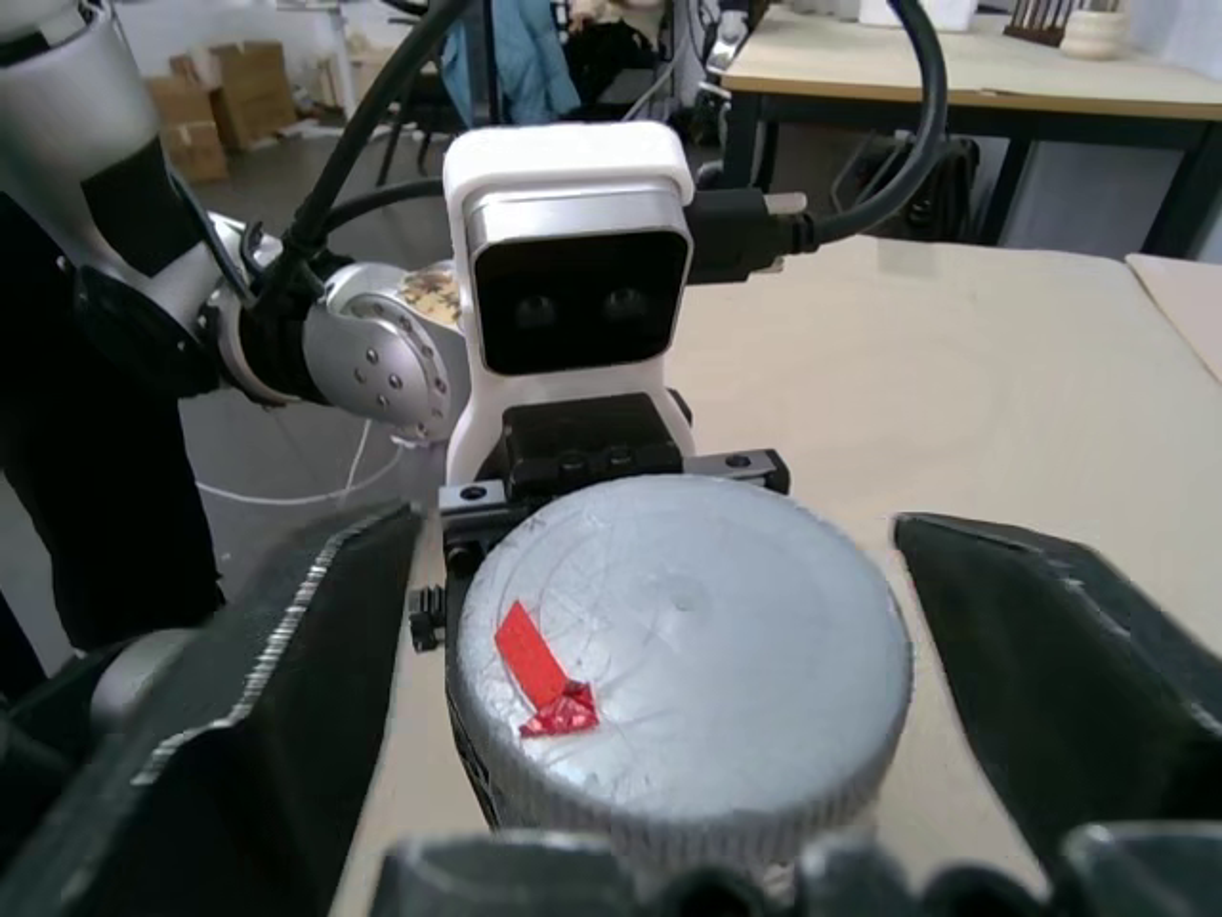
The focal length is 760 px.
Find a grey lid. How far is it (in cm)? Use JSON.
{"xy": [736, 639], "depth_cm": 8.2}
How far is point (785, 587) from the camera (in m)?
0.087
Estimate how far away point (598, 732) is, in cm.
7.4
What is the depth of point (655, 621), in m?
0.083
